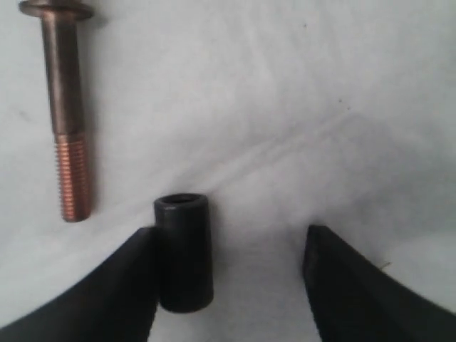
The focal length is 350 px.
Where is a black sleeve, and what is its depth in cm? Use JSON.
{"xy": [184, 264], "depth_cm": 11.0}
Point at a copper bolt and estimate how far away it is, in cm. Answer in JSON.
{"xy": [68, 113], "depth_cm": 11.3}
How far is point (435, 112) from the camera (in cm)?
12.0
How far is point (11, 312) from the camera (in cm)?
13.1
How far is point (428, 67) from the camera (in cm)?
11.8
